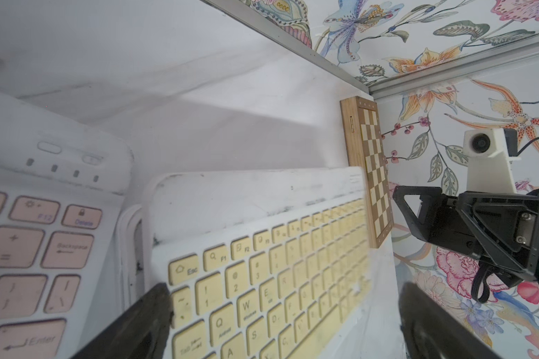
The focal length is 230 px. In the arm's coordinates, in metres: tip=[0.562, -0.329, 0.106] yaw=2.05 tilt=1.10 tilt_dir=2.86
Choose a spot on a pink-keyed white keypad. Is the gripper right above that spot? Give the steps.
Pink-keyed white keypad: at (8, 250)
Spot straight below the gripper: (223, 283)
Gap right in the image ≈ -0.071 m
Gap up in the image ≈ 0.018 m
Image right, in the arm's axes = (cos(yaw), sin(yaw)) = (cos(2.05), sin(2.05)) = (-0.461, 0.887)
Image up, in the arm's axes = (-sin(yaw), cos(yaw)) = (-0.887, -0.461)
Move = gap right × image right + gap up × image up = -0.071 × (-0.461, 0.887) + 0.018 × (-0.887, -0.461) = (0.017, -0.071) m
Target = tip + move = (0.562, -0.329) + (0.017, -0.071) = (0.579, -0.400) m
Distance to move = √(0.017² + (-0.071)²) = 0.073 m
Lined up (within 0.02 m)? 0.073 ≥ 0.02, so no
